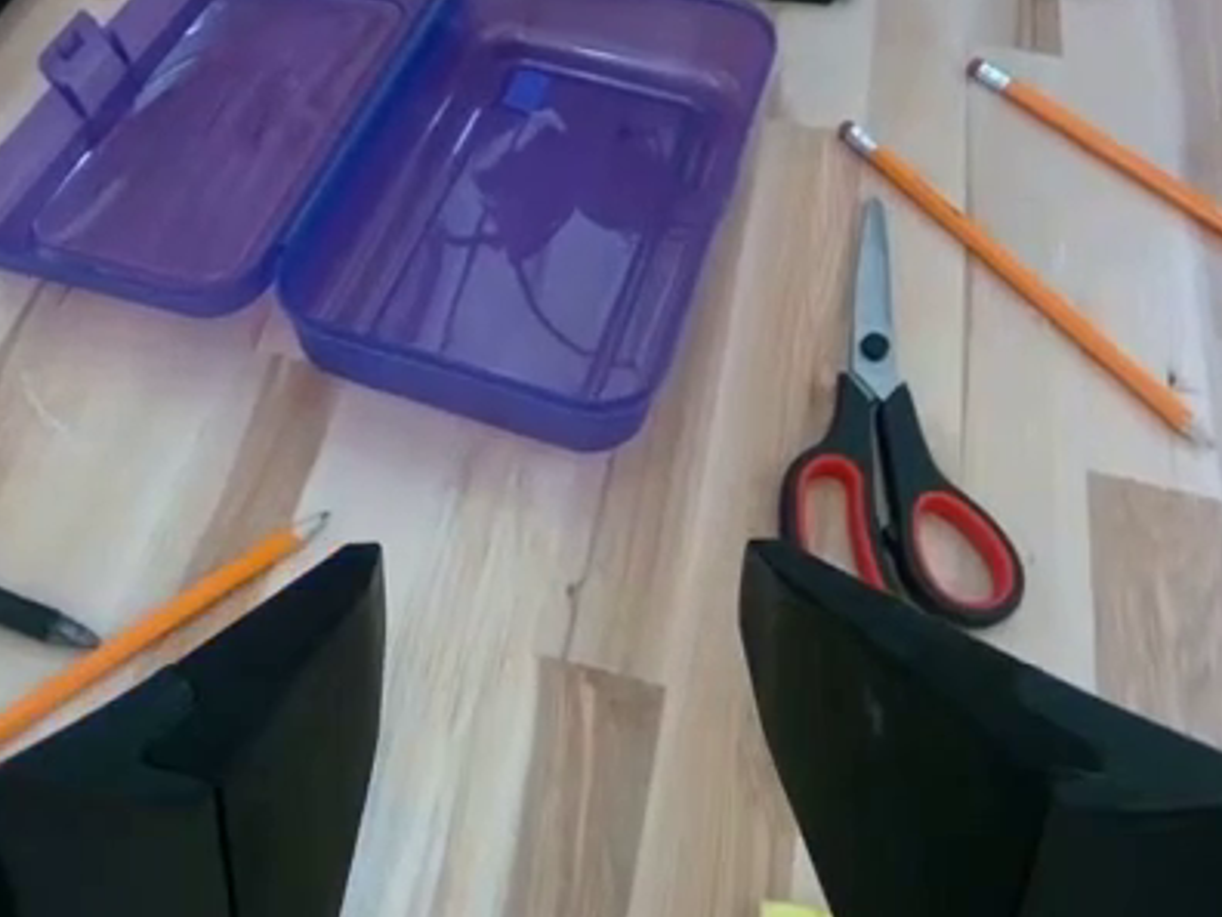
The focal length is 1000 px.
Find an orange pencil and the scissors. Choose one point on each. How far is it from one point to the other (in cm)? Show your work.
Orange pencil: pixel (890, 162), depth ≈ 42.0 cm
Scissors: pixel (877, 415), depth ≈ 35.4 cm
Offset across the image ≈ 11.1 cm
Depth offset = 42.0 - 35.4 = 6.6 cm
Distance = √(offset across the image² + depth offset²) = √(11.1² + 6.6²) = 12.9 cm
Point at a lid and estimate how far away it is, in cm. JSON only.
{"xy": [137, 199], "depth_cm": 40.9}
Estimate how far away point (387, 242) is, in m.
0.395
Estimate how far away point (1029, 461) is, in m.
0.352
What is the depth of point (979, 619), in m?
0.313
